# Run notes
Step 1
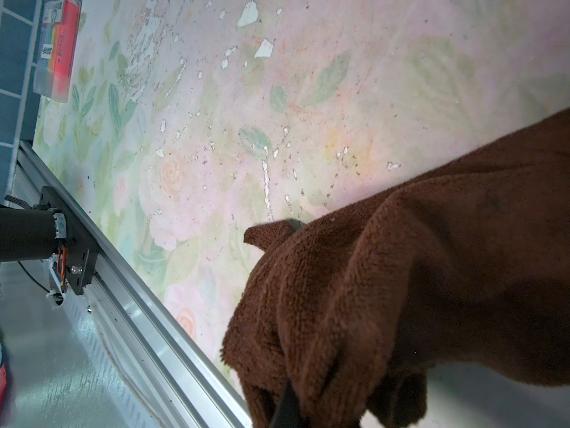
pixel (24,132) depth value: 544 millimeters
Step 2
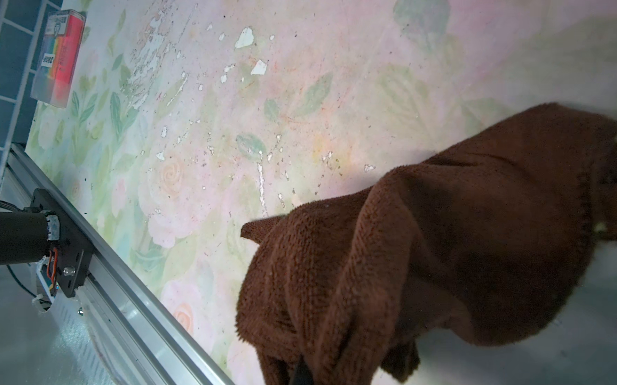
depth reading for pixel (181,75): 259 millimeters
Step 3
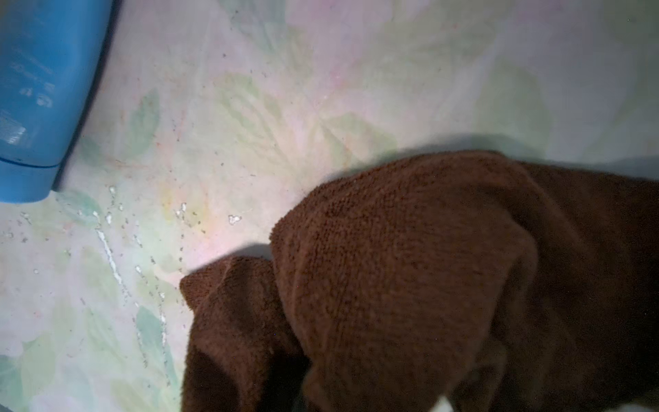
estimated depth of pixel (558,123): 85 millimeters
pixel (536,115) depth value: 87 millimeters
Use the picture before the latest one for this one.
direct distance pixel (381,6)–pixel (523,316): 187 millimeters
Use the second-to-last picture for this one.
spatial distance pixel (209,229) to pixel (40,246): 290 millimeters
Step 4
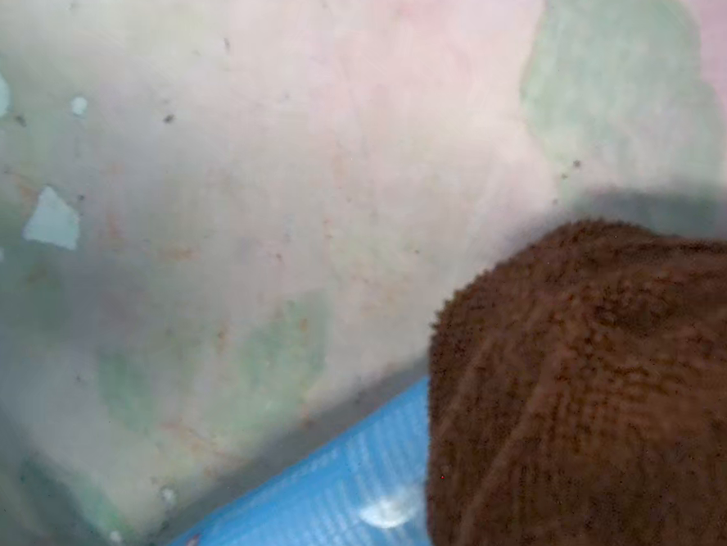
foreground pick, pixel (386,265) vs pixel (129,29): pixel (386,265)
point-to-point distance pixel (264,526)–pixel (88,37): 106 millimeters
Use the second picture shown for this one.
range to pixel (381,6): 160 millimeters
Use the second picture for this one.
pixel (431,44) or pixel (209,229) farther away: pixel (209,229)
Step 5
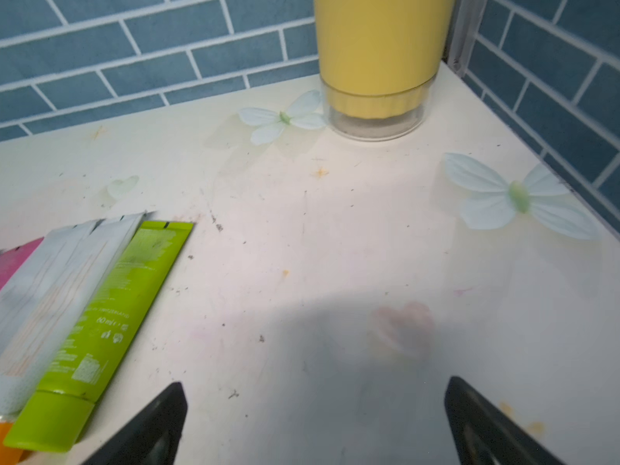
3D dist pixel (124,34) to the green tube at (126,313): 341 millimeters
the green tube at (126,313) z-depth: 169 millimeters
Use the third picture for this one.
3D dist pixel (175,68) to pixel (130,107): 35 millimeters
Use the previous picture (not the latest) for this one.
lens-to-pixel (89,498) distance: 154 millimeters
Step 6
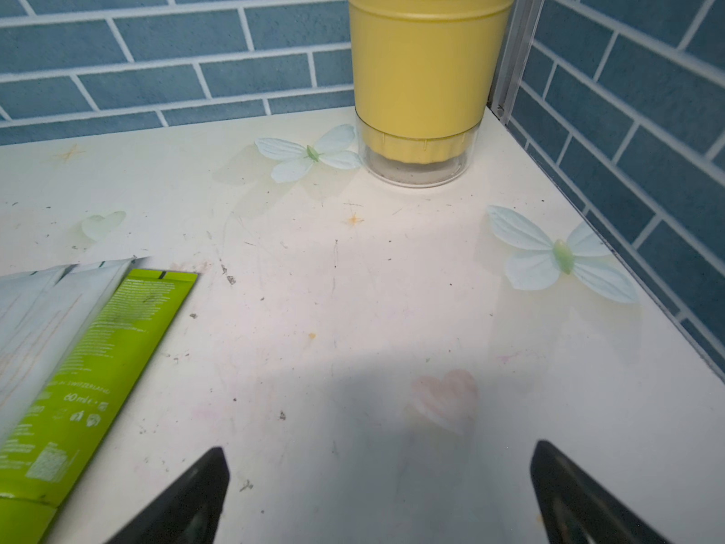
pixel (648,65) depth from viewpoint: 245 millimeters
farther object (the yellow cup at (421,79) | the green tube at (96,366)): the yellow cup
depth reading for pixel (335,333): 194 millimeters
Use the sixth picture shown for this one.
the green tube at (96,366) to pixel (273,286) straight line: 102 millimeters
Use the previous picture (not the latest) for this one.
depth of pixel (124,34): 327 millimeters
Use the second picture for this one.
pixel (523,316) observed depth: 99 millimeters
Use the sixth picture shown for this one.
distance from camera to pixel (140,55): 331 millimeters
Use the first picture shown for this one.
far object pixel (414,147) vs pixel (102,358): pixel (102,358)
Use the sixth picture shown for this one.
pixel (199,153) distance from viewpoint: 336 millimeters
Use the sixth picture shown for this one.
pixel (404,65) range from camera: 207 millimeters
